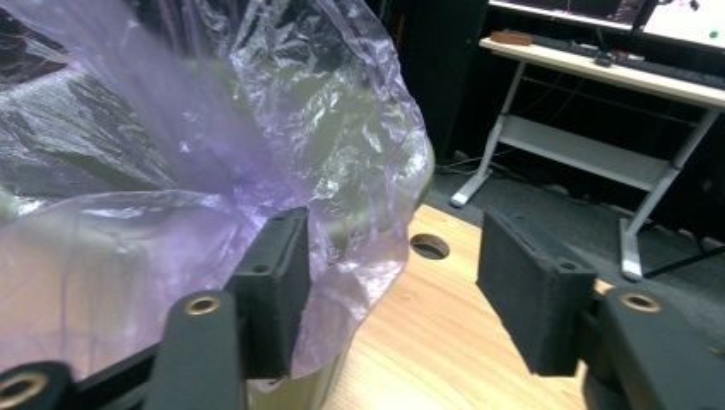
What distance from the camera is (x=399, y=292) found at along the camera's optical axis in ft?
1.26

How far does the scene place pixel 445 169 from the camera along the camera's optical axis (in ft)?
6.79

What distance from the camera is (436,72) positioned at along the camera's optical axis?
1.78 m

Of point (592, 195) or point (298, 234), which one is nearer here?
point (298, 234)

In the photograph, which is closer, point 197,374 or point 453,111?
point 197,374

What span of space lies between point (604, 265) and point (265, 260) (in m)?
1.83

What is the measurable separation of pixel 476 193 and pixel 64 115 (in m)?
1.88

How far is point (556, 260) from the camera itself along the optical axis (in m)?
0.07

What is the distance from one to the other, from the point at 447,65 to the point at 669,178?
3.535 feet

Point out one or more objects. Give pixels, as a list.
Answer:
- bag (212,171)

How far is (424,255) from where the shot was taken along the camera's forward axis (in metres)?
0.44

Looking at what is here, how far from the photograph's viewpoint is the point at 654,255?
1.65 meters

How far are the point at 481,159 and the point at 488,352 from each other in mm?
1880

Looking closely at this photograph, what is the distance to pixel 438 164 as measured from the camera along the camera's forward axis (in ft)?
6.64

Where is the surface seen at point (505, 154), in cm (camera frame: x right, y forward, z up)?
(81.6, 211.1, 28.7)

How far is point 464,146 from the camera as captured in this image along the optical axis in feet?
6.92

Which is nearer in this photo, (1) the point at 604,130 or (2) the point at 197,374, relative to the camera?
(2) the point at 197,374

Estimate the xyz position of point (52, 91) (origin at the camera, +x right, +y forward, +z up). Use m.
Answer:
(-0.156, 0.186, 0.057)
